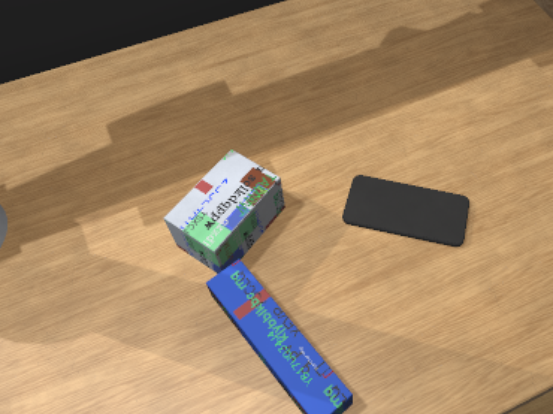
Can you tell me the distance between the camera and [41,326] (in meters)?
0.769

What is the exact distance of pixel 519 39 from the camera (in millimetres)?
941

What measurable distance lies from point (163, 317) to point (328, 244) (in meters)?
0.215

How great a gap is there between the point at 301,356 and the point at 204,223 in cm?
19.0

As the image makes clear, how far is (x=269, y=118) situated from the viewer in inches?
35.51

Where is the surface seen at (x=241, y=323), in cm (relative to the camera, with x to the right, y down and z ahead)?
(-3.7, 12.8, 69.9)

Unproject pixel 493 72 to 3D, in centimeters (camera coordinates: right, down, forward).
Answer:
(33.9, -20.9, 90.9)

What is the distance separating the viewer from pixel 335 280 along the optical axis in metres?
0.757

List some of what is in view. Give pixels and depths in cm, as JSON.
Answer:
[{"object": "phone", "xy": [407, 211], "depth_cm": 78.7}, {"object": "box", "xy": [226, 211], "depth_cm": 74.0}]

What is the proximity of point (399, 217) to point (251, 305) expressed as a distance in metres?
0.223

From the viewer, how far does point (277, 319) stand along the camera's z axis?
2.287ft

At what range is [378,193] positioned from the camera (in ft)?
2.645

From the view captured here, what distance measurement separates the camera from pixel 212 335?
73.9cm

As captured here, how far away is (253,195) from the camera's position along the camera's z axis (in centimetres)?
74.8
